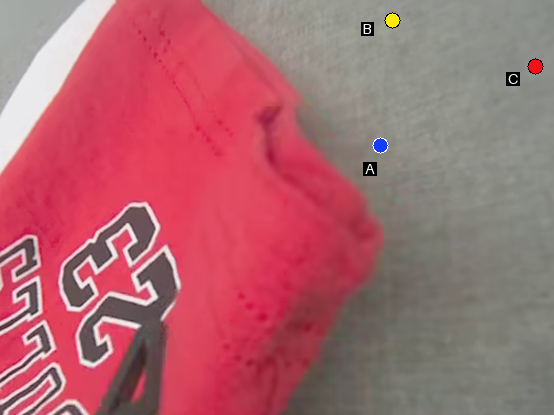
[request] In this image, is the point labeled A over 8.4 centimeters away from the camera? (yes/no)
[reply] yes
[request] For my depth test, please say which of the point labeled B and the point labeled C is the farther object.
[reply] the point labeled B
